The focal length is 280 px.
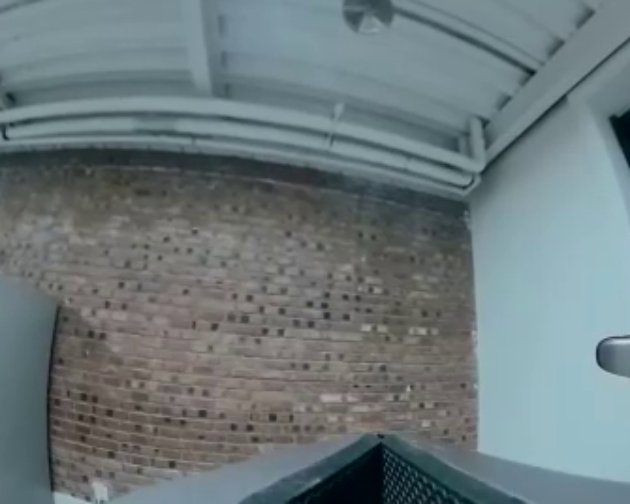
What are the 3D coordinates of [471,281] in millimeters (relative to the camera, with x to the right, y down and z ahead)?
(1066, 180, 1746)

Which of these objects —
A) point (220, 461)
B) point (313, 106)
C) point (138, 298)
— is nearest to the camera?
point (220, 461)

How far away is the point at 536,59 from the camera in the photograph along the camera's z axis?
3.720 feet

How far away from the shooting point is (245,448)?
4.110 feet

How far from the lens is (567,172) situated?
1095 mm

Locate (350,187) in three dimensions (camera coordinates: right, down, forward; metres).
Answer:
(0.227, -0.432, 1.870)

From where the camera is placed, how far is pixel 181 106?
1.418 m

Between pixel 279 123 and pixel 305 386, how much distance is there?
1.410m

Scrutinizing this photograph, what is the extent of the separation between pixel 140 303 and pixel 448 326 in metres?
1.810

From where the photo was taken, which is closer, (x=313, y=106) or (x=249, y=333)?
(x=249, y=333)

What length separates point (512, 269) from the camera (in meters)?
1.408

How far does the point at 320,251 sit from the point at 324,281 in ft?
0.602

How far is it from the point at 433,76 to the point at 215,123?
1.238 m

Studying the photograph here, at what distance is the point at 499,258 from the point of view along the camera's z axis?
5.039 ft

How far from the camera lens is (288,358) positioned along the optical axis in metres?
1.446

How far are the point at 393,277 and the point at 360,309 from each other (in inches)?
11.93

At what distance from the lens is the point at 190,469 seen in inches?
46.48

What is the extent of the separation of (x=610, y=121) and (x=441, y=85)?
989mm

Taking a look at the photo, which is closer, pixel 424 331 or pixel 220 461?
pixel 220 461

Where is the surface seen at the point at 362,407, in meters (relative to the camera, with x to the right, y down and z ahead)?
(0.235, 0.848, 1.387)

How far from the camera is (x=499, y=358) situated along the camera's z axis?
1.371 m

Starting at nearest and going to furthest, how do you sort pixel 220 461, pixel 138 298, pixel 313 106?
1. pixel 220 461
2. pixel 138 298
3. pixel 313 106

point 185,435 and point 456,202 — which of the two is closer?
point 185,435
